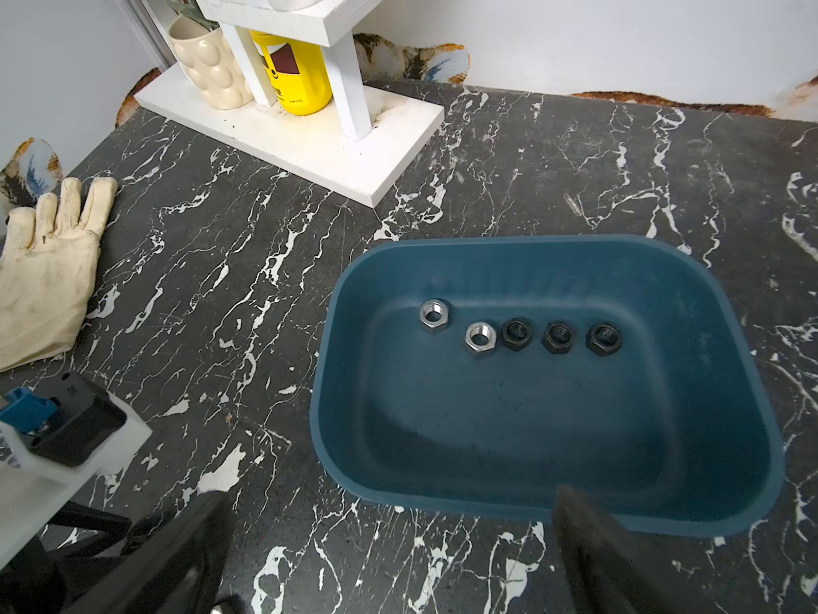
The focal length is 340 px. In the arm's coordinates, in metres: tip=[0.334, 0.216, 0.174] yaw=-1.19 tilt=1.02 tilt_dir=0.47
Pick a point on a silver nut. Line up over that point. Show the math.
Silver nut: at (481, 335)
Spot straight below the gripper: (431, 523)
Offset right in the image: about 0.047 m
Offset up in the image: about 0.123 m
Image right, in the arm's axes = (cos(yaw), sin(yaw)) = (cos(-1.19), sin(-1.19)) = (0.372, -0.928)
Image up, in the arm's axes = (-sin(yaw), cos(yaw)) = (0.928, 0.372)
Move = offset right * image right + offset up * image up = 0.047 * (0.372, -0.928) + 0.123 * (0.928, 0.372) = (0.132, 0.002) m
Goal = tip + move = (0.334, 0.216) + (0.132, 0.002) = (0.466, 0.218) m
Length of the move = sqrt(0.132^2 + 0.002^2) = 0.132 m
Lined up before moving (within 0.02 m)? 0.132 >= 0.02, so no
